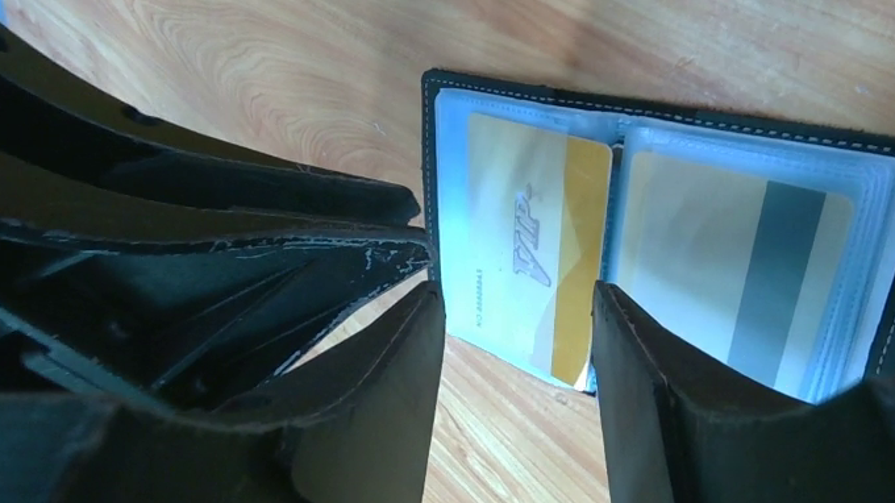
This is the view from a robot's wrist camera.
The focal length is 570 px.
Current distance from fingertips to the card holder at pixel [761, 223]? Measure in inches. Just the number. 3
Fingertips: closer than 4.2 inches to the golden-beige credit card at pixel [540, 170]? True or false? True
